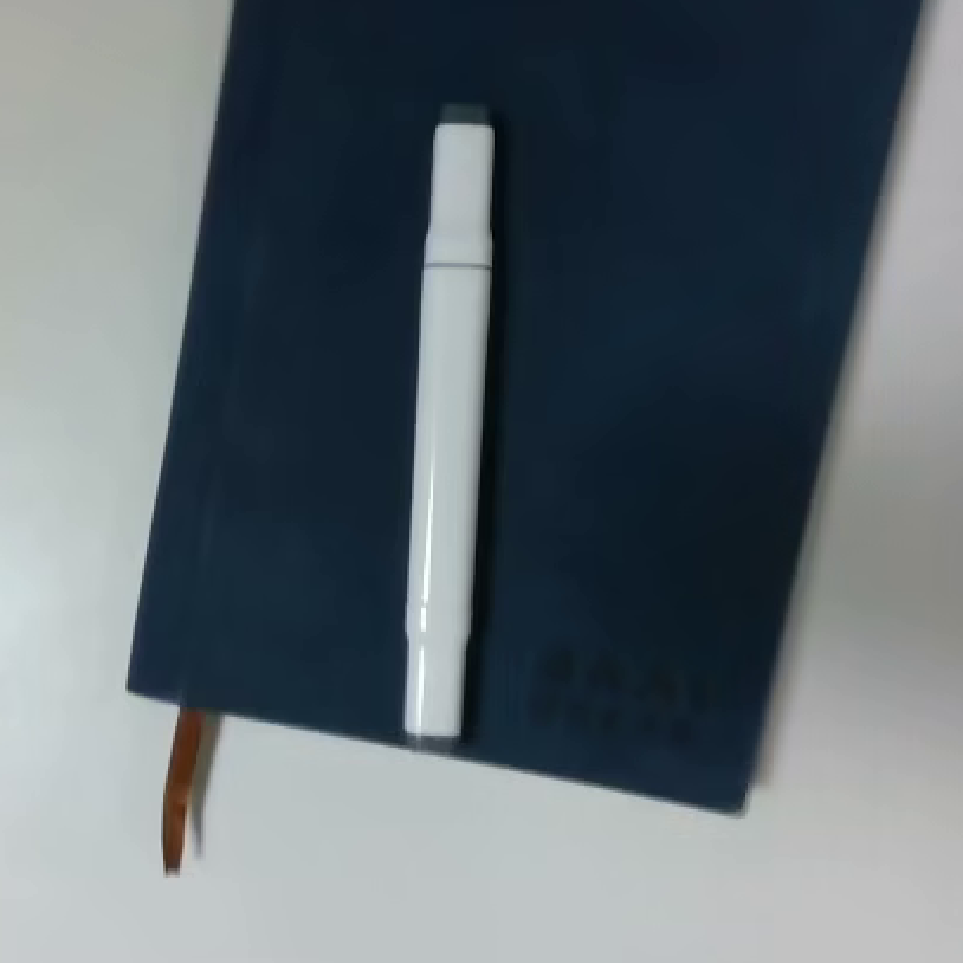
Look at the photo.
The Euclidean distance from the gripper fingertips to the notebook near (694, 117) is 0.262 meters.
